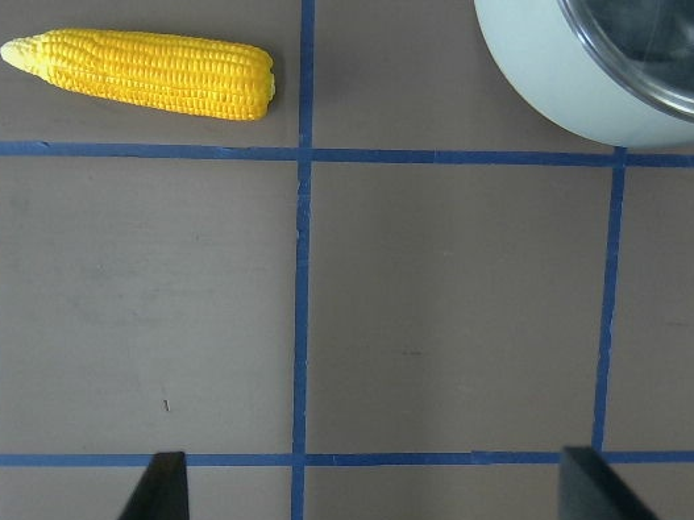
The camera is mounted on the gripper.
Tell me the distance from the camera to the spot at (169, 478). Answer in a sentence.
The spot at (169, 478) lies at roughly 5.2 inches from the camera.
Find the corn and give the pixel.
(141, 74)
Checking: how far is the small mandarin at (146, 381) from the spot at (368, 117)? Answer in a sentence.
I can't answer that: there isn't a small mandarin in the photo.
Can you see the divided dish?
no
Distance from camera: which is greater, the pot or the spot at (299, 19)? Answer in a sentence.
Between the pot and the spot at (299, 19), the greater distance from the camera belongs to the spot at (299, 19).
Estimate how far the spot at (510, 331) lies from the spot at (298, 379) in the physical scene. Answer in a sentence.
The distance of the spot at (298, 379) from the spot at (510, 331) is about 6.7 inches.
